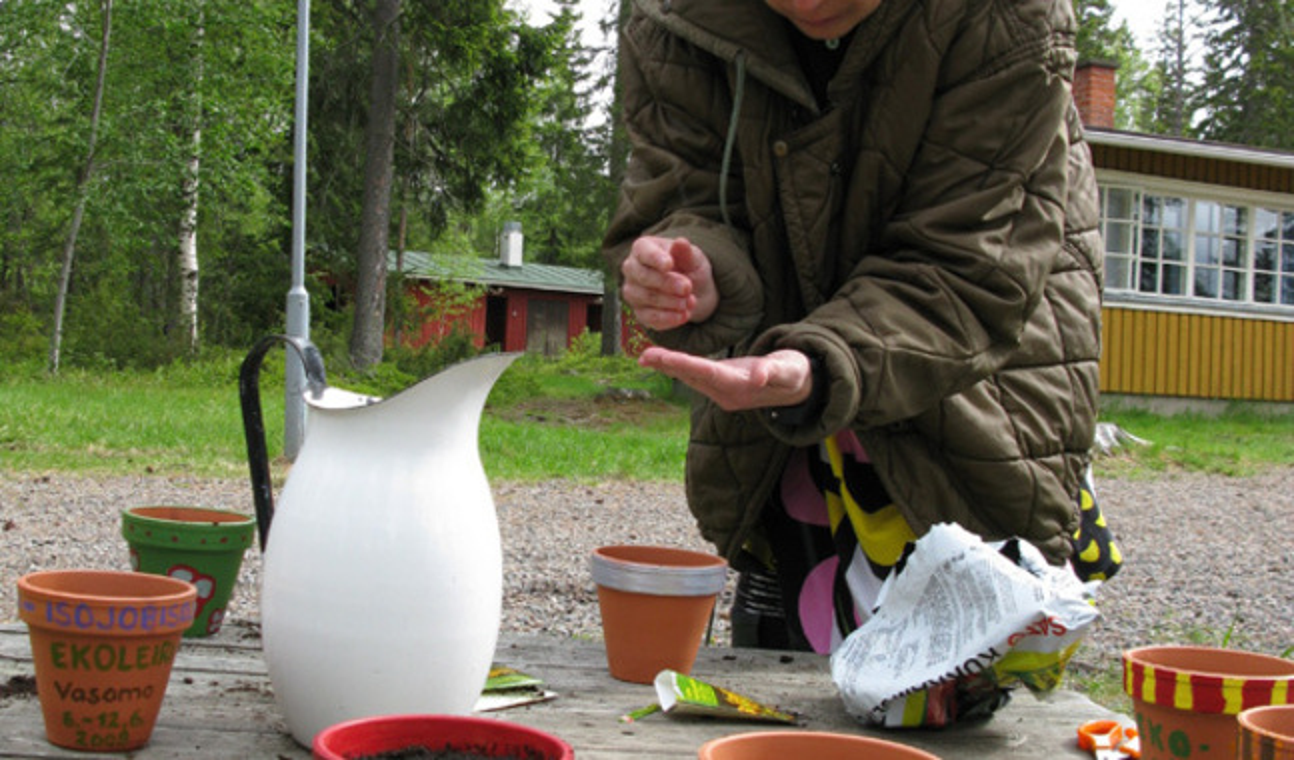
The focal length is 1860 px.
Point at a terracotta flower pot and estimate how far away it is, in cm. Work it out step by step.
Pixel: (103, 651)
Edges: (95, 749), (109, 573)
Apparent size = √((109 − 95)² + (749 − 573)²) = 177 px
Actual size ≈ 14.2 cm
Depth = focal length × actual size / apparent size = 1860 × 14.2 / 177 = 149.2 cm
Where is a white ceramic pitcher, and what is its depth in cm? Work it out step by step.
Pixel: (381, 549)
Edges: (369, 713), (393, 397)
Apparent size = √((393 − 369)² + (713 − 397)²) = 317 px
Actual size ≈ 26.0 cm
Depth = focal length × actual size / apparent size = 1860 × 26.0 / 317 = 152.6 cm
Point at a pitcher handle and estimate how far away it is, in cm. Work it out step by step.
Pixel: (259, 421)
Edges: (261, 549), (283, 337)
Apparent size = √((283 − 261)² + (549 − 337)²) = 213 px
Actual size ≈ 19.2 cm
Depth = focal length × actual size / apparent size = 1860 × 19.2 / 213 = 167.7 cm
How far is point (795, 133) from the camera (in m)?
2.037
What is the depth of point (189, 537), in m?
1.885
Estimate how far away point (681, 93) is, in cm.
212.1
